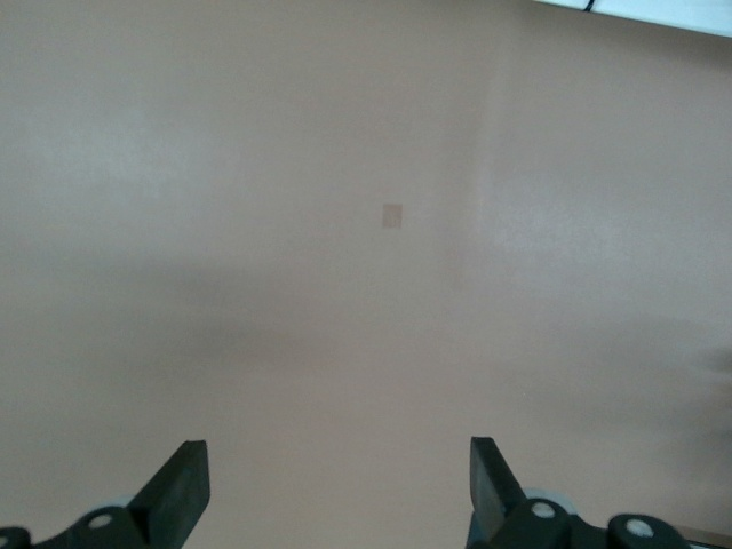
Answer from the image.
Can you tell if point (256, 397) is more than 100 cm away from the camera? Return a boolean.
false

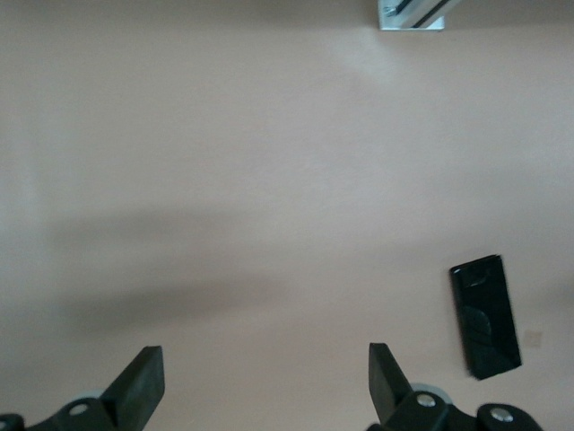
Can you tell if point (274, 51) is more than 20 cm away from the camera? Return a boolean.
true

